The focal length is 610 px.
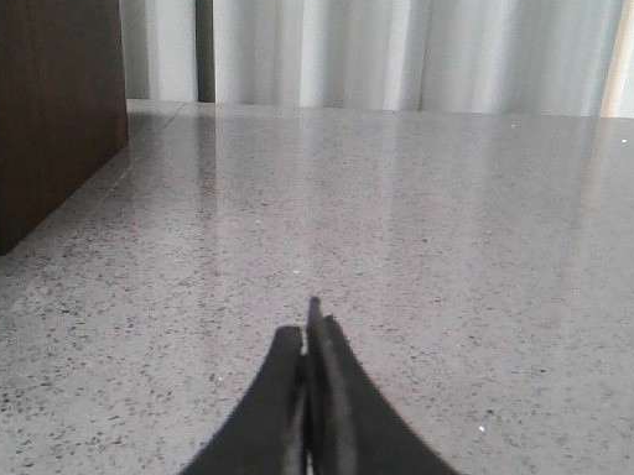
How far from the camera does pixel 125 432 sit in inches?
9.55

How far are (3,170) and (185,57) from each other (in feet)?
1.43

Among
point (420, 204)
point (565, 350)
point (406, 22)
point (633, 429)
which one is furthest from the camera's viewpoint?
point (406, 22)

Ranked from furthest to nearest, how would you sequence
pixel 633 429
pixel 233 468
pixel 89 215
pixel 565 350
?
pixel 89 215, pixel 565 350, pixel 633 429, pixel 233 468

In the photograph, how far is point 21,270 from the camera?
0.35 m

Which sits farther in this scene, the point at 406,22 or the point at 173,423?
the point at 406,22

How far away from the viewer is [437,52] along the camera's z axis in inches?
29.97

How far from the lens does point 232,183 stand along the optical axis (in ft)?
1.66

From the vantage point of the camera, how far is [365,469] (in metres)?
0.07

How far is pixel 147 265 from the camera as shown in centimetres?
36.7

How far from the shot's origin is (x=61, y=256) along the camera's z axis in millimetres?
371

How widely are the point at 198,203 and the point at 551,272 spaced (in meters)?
0.25

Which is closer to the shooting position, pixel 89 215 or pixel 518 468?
pixel 518 468

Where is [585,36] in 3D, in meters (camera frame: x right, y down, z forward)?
(0.327, -0.246, 0.747)

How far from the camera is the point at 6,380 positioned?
0.27 m

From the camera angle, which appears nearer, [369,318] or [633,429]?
[633,429]

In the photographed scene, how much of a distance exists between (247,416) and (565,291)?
323mm

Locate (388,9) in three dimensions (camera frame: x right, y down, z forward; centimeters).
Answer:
(8.6, -27.5, 72.7)

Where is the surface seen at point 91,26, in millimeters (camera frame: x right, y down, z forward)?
(-179, -167, 472)

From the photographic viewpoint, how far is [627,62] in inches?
29.49

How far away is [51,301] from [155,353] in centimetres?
7.8

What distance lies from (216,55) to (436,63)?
0.28m
